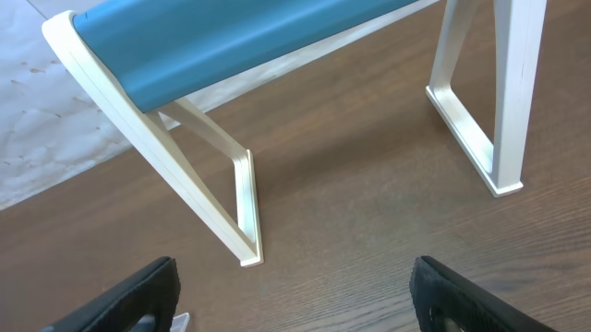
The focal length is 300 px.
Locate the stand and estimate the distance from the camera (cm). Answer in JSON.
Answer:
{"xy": [231, 37], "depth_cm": 19.4}

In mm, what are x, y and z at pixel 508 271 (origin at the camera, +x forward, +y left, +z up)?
(272, -195, -94)

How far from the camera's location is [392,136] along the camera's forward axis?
0.39 meters

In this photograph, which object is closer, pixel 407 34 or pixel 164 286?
pixel 164 286

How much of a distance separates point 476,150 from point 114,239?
50.4 centimetres

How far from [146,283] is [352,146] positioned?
13.74 inches

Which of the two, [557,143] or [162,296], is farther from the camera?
[557,143]

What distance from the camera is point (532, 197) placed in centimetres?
29.7

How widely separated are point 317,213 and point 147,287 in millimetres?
298

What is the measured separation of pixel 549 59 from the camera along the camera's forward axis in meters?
0.37

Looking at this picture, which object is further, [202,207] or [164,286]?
[202,207]

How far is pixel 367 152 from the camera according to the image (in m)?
0.39

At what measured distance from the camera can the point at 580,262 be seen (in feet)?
0.85

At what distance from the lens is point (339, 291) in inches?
12.23

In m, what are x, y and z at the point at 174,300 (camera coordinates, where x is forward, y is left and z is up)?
(0.095, 0.037, -0.042)

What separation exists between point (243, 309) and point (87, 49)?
284mm

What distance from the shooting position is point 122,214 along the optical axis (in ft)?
1.58

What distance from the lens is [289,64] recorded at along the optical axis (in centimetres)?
52.5
